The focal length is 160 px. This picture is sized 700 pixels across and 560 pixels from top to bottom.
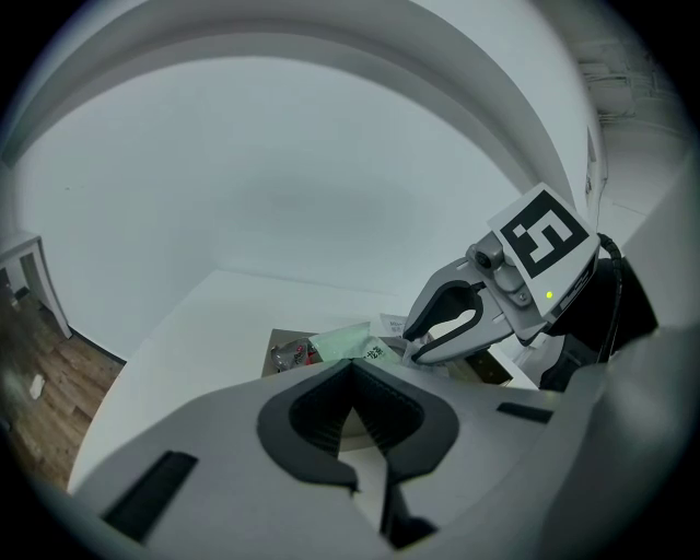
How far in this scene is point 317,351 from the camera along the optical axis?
0.481ft

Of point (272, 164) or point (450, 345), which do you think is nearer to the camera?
point (450, 345)

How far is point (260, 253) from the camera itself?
0.387 metres

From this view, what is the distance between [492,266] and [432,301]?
0.240ft

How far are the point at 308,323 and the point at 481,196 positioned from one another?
65.0 cm

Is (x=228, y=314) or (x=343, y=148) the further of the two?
(x=343, y=148)

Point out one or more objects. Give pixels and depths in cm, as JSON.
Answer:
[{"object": "green packet", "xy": [343, 346], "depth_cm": 16.1}]

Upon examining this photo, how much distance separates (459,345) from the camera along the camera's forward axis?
13.0 cm

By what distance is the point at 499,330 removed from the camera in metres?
0.107

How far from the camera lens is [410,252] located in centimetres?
47.1

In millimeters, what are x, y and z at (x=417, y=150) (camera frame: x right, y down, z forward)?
(175, -336, 348)

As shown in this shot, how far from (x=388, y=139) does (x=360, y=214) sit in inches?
8.11

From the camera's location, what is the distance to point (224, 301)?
0.925 ft

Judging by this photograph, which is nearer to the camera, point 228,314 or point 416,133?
point 228,314

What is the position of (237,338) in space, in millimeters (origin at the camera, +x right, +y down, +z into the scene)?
(-175, 93, 221)

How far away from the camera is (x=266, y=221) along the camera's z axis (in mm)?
359

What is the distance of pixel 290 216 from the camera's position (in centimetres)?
36.6

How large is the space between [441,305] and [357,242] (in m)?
0.298
